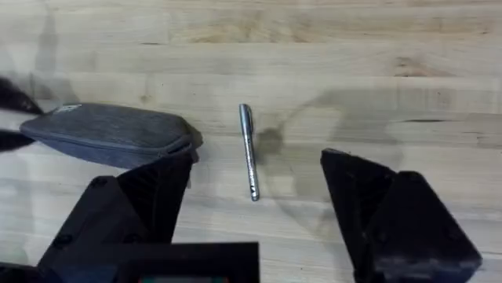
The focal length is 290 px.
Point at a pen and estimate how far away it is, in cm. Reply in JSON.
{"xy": [249, 151], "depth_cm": 41.5}
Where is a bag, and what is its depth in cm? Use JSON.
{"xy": [110, 135], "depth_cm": 36.7}
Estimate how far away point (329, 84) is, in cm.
39.9
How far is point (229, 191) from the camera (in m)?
0.432
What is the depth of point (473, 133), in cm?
37.3
